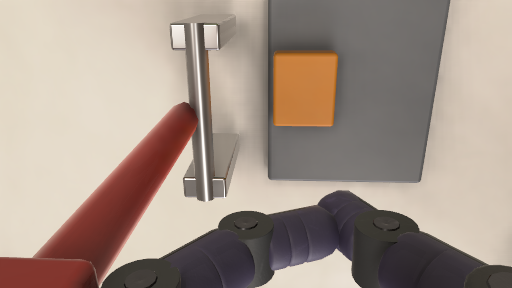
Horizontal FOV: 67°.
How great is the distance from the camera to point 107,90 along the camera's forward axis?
0.35m

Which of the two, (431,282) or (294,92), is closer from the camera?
(431,282)

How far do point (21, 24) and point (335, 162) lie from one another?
30.2 cm

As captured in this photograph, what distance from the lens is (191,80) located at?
0.23 metres

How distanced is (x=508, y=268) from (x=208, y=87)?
0.19m

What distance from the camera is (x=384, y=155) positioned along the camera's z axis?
343 millimetres

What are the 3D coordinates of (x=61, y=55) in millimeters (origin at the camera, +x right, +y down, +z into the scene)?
(-174, -79, 346)

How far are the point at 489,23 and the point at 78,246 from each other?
1.117 feet

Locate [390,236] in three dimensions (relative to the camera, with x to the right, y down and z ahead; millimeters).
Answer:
(35, 24, 102)

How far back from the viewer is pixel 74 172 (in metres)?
0.39

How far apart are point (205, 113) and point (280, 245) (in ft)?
0.48

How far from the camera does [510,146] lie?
352mm

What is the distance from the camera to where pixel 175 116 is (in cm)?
21.8

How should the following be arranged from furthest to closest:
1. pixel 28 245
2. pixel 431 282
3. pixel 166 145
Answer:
pixel 28 245 → pixel 166 145 → pixel 431 282

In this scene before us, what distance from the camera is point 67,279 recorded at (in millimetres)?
79

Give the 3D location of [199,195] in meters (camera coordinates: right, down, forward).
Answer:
(-0.038, 0.035, 0.263)

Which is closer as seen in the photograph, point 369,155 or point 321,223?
point 321,223

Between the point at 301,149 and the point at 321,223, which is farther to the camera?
the point at 301,149

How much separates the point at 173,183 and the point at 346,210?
0.956 feet

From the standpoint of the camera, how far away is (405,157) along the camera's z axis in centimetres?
34.2

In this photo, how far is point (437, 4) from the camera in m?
0.29

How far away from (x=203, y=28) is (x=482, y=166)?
29.1 centimetres

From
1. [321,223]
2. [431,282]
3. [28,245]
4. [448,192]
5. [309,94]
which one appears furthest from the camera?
[28,245]
